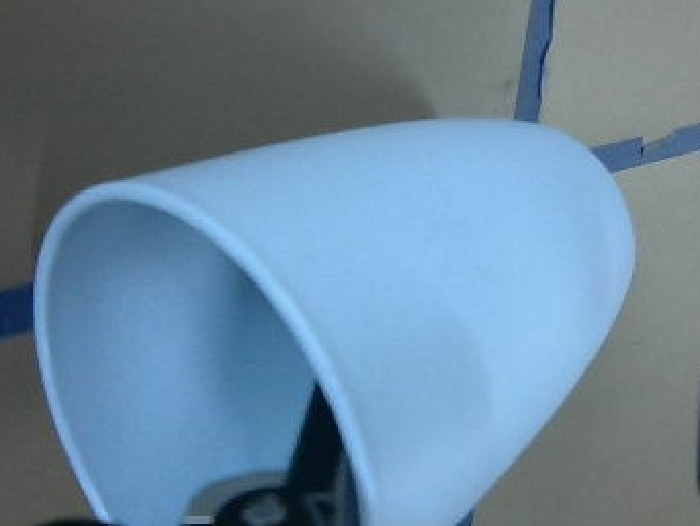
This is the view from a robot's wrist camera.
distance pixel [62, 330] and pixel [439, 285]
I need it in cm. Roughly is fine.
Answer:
6
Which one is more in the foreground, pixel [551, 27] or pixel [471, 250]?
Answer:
pixel [471, 250]
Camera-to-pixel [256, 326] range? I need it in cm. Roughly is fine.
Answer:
19
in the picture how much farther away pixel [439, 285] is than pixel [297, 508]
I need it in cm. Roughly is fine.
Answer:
3
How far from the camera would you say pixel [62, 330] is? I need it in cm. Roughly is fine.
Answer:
16
